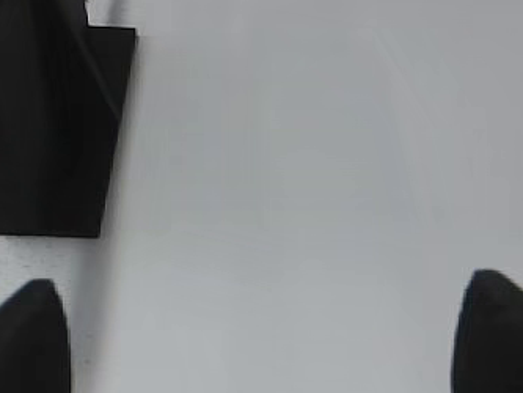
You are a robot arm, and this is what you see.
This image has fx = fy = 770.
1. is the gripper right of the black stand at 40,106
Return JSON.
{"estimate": true}
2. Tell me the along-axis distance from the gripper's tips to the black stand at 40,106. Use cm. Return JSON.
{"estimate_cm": 26.2}
